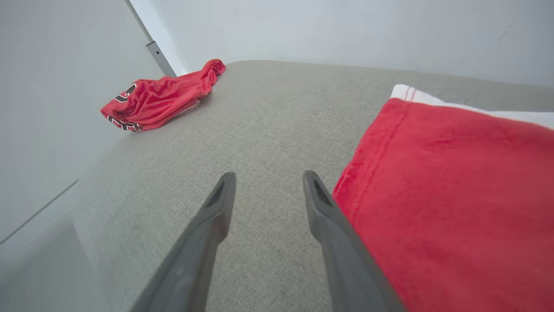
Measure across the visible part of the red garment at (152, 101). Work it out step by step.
True span: about 20.3 cm
Edge pixels: (104, 115), (211, 86)
Span in pixels = sqrt((211 - 104)^2 + (115 - 86)^2) = 111 px
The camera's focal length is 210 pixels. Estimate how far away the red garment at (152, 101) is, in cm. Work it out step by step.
Depth = focal length * true span / span in pixels = 210 * 20.3 / 111 = 38.4 cm
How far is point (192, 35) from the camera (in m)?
0.840
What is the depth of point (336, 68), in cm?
35.8
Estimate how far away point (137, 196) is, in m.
0.291
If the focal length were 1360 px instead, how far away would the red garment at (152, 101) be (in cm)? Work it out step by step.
Depth = focal length * true span / span in pixels = 1360 * 20.3 / 111 = 248.7 cm
